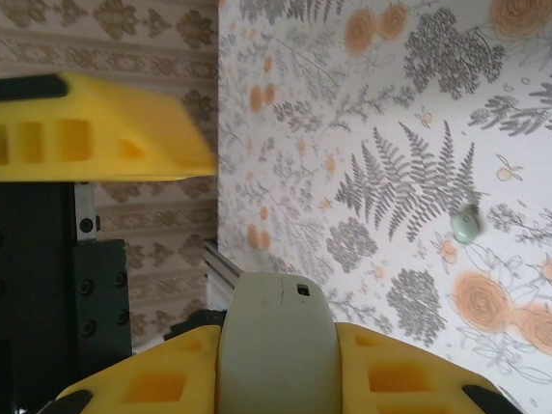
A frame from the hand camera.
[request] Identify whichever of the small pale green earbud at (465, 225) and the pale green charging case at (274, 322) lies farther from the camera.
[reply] From the camera's viewpoint, the farther of the small pale green earbud at (465, 225) and the pale green charging case at (274, 322) is the small pale green earbud.
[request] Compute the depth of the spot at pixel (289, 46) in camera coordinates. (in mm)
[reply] From where the picture was taken, the spot at pixel (289, 46) is about 452 mm away.
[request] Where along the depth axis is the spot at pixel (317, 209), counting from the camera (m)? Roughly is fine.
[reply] The camera sees the spot at pixel (317, 209) at a depth of 0.43 m.
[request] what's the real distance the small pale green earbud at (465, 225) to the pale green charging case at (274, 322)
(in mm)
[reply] The actual distance between the small pale green earbud at (465, 225) and the pale green charging case at (274, 322) is close to 222 mm.
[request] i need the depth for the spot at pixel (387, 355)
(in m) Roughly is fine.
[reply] The camera is separated from the spot at pixel (387, 355) by 0.07 m.
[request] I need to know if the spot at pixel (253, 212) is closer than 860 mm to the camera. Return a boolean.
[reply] True
